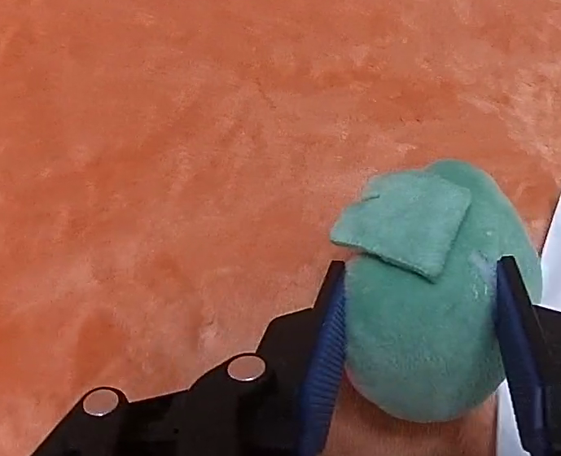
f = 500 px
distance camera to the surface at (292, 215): 6.1 in
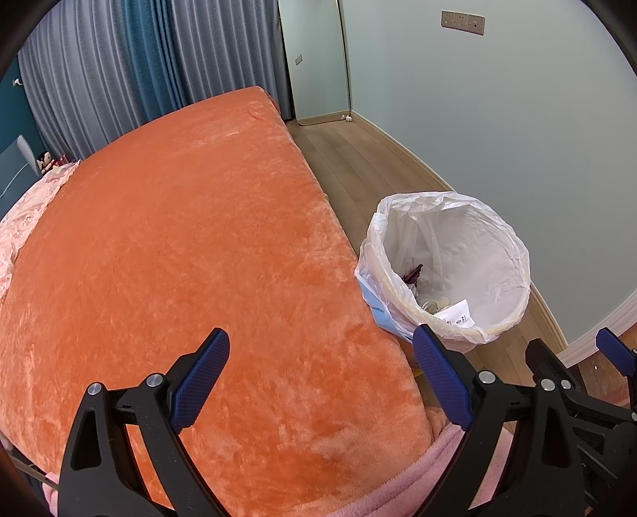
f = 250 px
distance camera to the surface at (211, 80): 54.0 in
